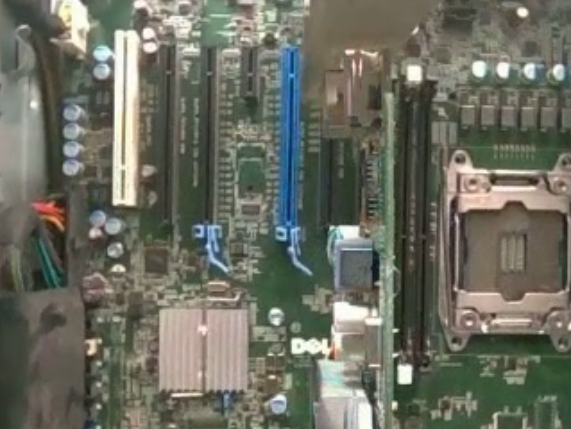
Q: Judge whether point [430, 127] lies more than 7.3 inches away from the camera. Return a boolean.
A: True
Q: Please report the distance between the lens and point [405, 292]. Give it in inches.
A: The camera is 14.0 inches from point [405, 292].
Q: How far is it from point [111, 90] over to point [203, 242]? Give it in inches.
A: They're about 3.5 inches apart.
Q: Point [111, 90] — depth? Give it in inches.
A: Approximately 14.4 inches.
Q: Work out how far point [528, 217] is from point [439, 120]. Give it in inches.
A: About 2.7 inches.
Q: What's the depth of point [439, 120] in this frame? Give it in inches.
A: 14.3 inches from the camera.
